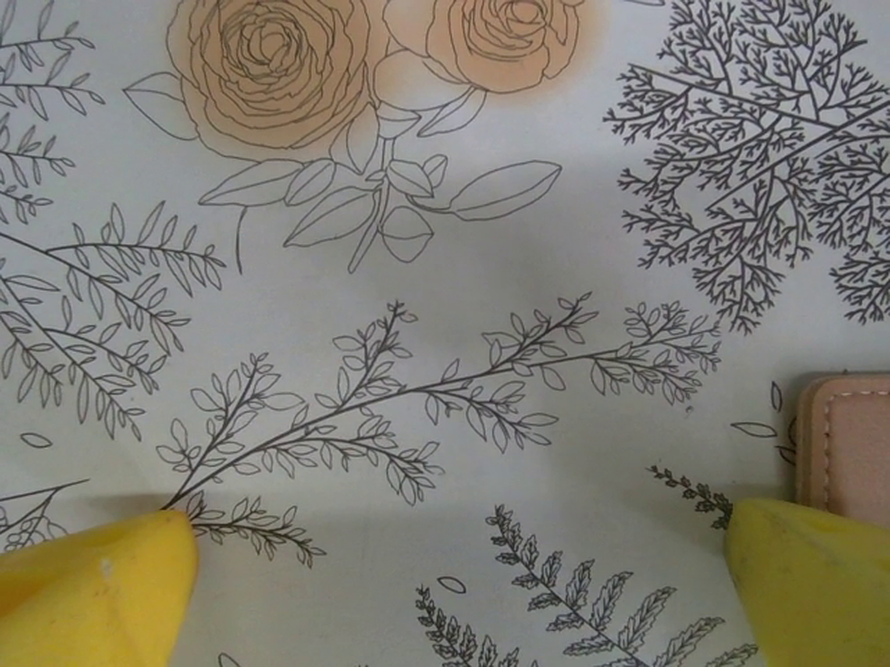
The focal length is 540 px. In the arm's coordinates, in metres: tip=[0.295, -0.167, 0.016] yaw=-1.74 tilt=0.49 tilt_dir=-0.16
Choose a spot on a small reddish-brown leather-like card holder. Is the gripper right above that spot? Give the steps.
Small reddish-brown leather-like card holder: at (844, 409)
Spot straight below the gripper: (460, 529)
Error right in the image ≈ 0.064 m
Error up in the image ≈ 0.021 m
Image right, in the arm's axes = (cos(yaw), sin(yaw)) = (cos(-1.74), sin(-1.74)) = (-0.168, -0.986)
Image up, in the arm's axes = (-sin(yaw), cos(yaw)) = (0.986, -0.168)
Move = error right × image right + error up × image up = 0.064 × (-0.168, -0.986) + 0.021 × (0.986, -0.168) = (0.010, -0.067) m
Goal = tip + move = (0.295, -0.167) + (0.010, -0.067) = (0.305, -0.234) m
Length of the move = √(0.010² + (-0.067)²) = 0.068 m
Lined up (within 0.02 m)? 0.068 ≥ 0.02, so no
